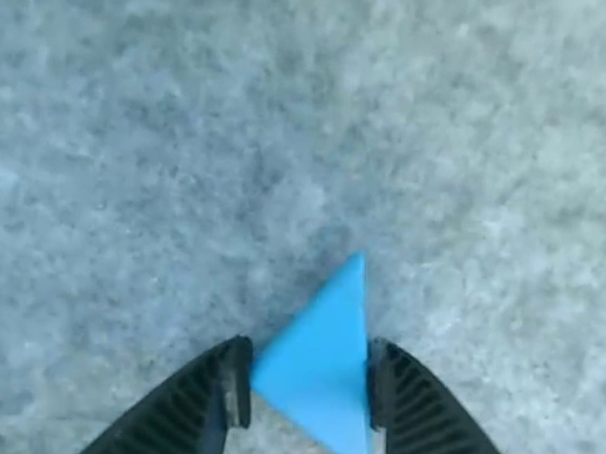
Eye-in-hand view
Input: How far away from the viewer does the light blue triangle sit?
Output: 121 millimetres.
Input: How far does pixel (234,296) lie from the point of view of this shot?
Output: 129 millimetres.
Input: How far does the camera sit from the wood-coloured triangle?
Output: Can't see any wood-coloured triangle.
